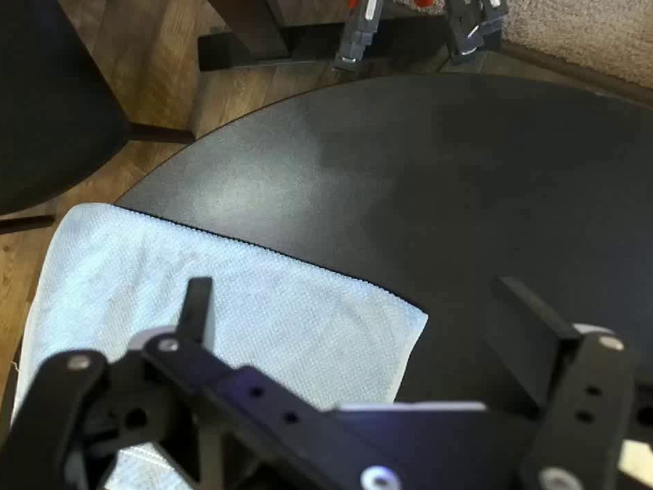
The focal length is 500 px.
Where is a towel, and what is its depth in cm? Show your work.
Location: (312, 324)
Endpoints: (32, 304), (416, 308)
Size in pixels = √((416 - 32)² + (308 - 304)²) = 384 px
True size ≈ 43.0 cm
Depth = focal length × true size / size in pixels = 500 × 43.0 / 384 = 56.0 cm
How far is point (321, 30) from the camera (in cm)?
113.5
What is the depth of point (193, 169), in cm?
54.6
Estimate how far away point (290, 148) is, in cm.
52.8
